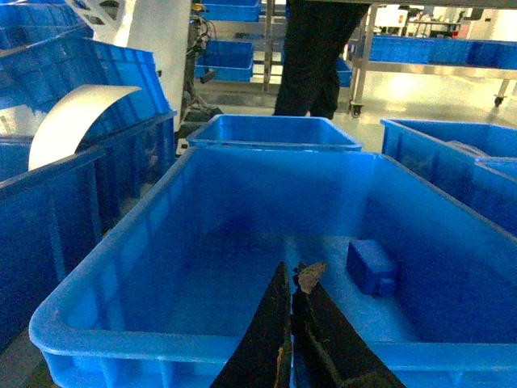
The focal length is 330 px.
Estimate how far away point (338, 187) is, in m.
0.54
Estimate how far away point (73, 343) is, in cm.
14.0
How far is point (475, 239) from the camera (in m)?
0.29
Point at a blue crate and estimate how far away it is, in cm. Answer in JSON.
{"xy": [277, 133], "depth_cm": 95.4}
